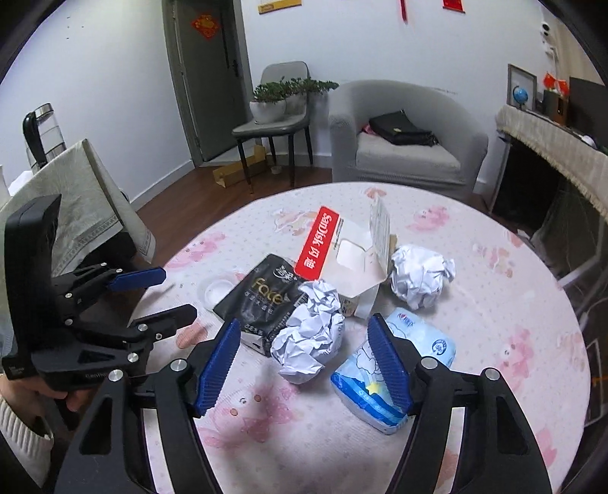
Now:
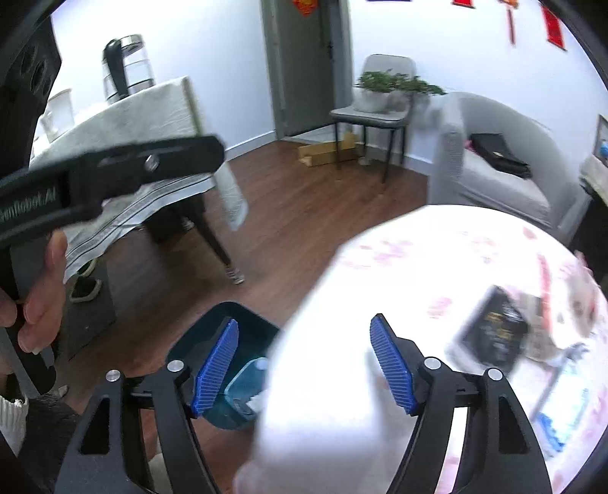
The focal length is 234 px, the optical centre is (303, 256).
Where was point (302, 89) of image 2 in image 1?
[212, 113]
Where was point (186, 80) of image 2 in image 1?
[85, 142]
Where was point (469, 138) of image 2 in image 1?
[366, 123]
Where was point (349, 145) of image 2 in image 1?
[260, 158]
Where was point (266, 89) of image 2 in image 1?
[178, 120]
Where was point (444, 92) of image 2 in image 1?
[336, 86]
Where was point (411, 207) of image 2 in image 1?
hidden
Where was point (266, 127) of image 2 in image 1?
[184, 157]
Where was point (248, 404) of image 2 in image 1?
hidden
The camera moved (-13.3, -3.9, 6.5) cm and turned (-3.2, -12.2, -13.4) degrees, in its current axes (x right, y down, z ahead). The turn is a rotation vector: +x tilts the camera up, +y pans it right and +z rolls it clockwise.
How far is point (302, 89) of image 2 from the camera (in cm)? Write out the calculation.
Same point in image 1: (212, 113)
Lens distortion: too large to triangulate
Depth ≈ 196.8 cm
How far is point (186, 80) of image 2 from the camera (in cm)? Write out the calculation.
Same point in image 1: (85, 142)
Lens distortion: too large to triangulate
Depth ≈ 35.4 cm
